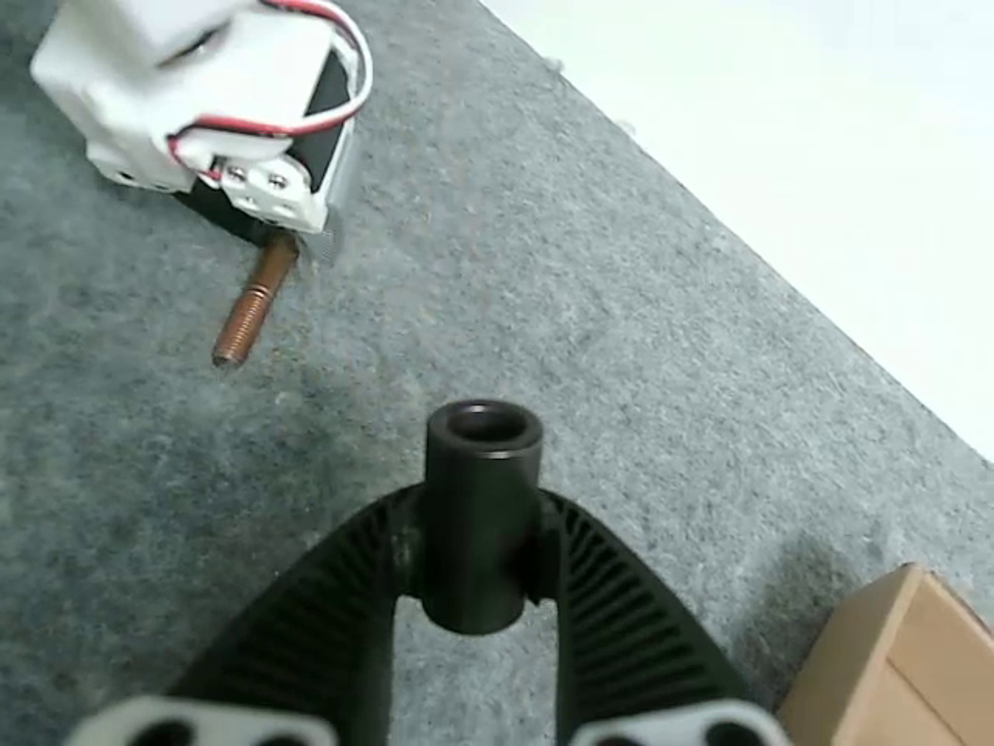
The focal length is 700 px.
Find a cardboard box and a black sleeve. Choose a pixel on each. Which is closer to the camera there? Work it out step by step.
Cardboard box: at (903, 661), depth ≈ 26.9 cm
Black sleeve: at (480, 510), depth ≈ 11.4 cm
Depths: 11.4 < 26.9
Answer: black sleeve
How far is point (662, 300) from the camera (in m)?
0.357
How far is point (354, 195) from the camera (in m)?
0.292
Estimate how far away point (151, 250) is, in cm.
22.7
